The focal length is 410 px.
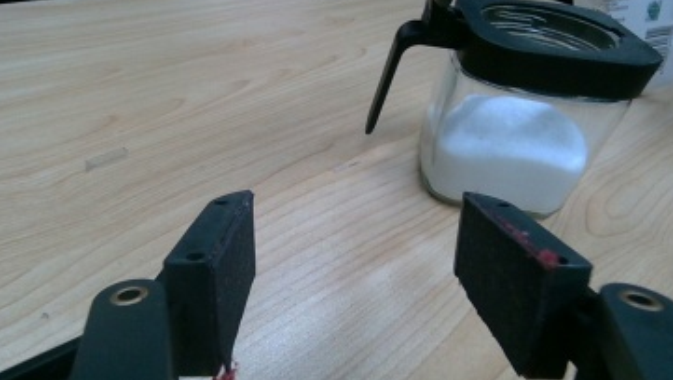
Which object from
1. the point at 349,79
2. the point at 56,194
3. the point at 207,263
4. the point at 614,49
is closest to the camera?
the point at 207,263

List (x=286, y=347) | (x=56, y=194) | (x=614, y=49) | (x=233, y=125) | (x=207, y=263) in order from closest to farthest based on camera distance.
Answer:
(x=207, y=263) → (x=286, y=347) → (x=614, y=49) → (x=56, y=194) → (x=233, y=125)

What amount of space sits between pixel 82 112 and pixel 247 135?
0.100 meters

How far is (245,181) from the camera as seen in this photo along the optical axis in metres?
0.204

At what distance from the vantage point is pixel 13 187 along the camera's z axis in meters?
0.183

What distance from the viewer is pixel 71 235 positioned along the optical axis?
0.165m

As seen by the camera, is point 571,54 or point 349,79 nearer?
point 571,54

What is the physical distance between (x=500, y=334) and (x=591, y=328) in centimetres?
2.0

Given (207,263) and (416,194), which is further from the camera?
(416,194)

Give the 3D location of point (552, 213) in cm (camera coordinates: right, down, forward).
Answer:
(10.8, 1.2, 20.6)

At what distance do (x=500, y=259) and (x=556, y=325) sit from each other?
16 mm

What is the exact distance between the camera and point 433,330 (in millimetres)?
152

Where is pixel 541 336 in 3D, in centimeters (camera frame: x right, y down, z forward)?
(3.6, 2.6, 7.1)

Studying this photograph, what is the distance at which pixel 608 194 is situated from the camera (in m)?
0.228

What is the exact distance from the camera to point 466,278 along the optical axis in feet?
0.322

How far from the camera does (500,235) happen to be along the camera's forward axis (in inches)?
3.28

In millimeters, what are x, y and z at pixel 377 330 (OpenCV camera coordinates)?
(15, 52, 149)

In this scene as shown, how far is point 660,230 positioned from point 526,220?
17.6 cm

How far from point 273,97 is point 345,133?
61 mm

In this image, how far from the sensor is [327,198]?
7.94 inches

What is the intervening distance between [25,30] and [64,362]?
359 mm

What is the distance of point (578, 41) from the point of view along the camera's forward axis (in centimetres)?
19.4

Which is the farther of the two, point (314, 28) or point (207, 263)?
point (314, 28)
